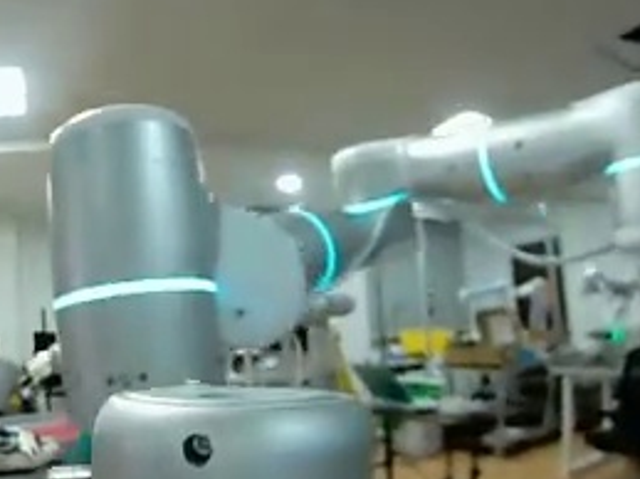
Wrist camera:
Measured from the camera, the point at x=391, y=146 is 69 centimeters away.
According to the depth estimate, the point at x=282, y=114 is 365 centimeters from the camera.
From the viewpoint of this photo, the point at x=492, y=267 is 521 centimeters away.
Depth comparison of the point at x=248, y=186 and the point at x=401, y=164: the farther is the point at x=248, y=186.
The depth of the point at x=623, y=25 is 246 centimeters.
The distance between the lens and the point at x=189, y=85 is 308 centimeters.
